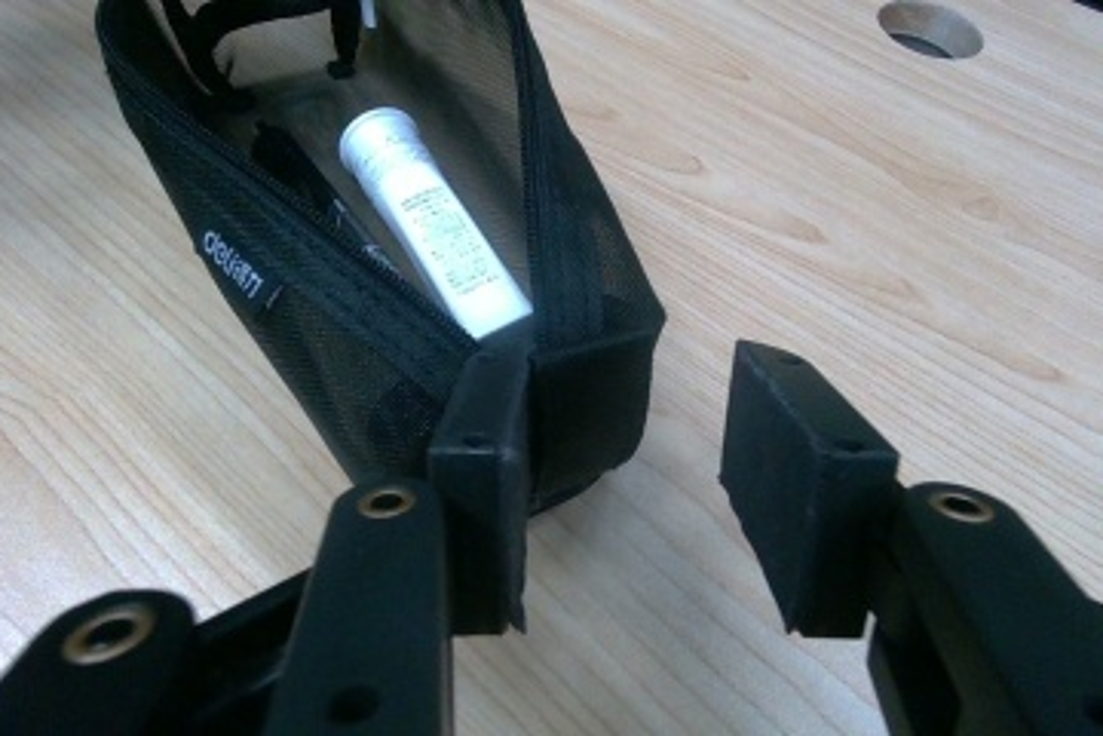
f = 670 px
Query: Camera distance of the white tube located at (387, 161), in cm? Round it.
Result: around 20 cm
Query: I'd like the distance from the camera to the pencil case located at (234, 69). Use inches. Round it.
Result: around 10 in
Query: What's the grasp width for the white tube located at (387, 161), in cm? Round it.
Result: around 2 cm
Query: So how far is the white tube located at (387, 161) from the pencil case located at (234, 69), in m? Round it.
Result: around 0.10 m
